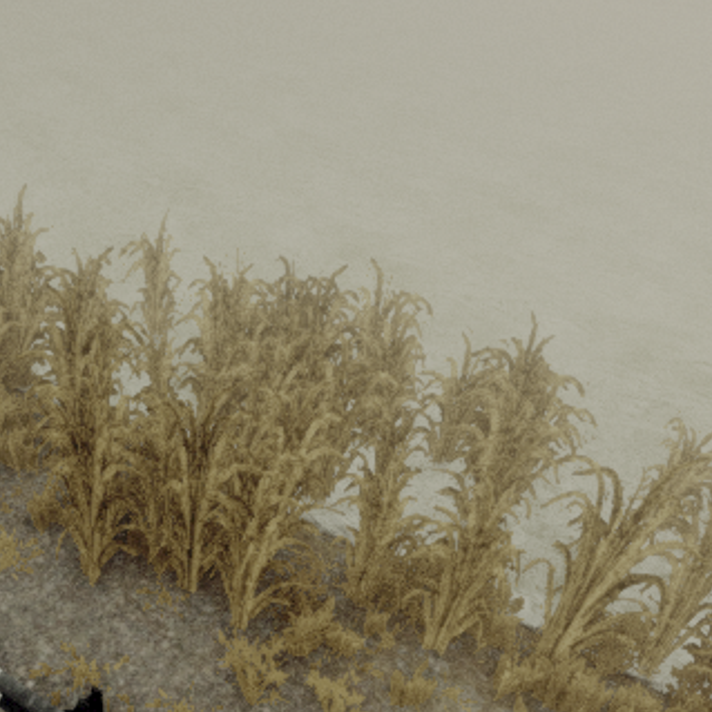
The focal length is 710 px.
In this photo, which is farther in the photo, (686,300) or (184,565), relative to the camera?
(686,300)

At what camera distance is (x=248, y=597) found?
5.25 m

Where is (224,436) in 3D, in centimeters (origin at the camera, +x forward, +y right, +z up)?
(491, -94, -57)

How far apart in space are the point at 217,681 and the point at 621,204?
697 inches

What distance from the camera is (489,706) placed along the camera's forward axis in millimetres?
5325

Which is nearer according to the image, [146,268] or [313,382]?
[313,382]

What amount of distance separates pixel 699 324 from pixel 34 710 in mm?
13043

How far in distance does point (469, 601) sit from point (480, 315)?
805 centimetres

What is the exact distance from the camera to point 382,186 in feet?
61.9

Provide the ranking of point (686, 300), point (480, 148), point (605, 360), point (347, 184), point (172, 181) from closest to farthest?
point (605, 360) → point (686, 300) → point (172, 181) → point (347, 184) → point (480, 148)

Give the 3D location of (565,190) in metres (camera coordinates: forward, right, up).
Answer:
(20.48, 5.04, 3.93)

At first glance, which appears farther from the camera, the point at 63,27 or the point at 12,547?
the point at 63,27

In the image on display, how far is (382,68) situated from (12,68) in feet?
48.8

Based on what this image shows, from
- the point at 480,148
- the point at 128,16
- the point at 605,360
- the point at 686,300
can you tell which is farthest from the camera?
the point at 128,16

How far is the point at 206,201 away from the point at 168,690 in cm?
1287

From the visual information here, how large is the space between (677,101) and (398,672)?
31.8 meters

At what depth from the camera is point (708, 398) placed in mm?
11494

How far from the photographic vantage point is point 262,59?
3143 cm

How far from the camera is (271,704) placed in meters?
4.74

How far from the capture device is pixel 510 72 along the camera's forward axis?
113 feet

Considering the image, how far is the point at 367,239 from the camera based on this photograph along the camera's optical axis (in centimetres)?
1543
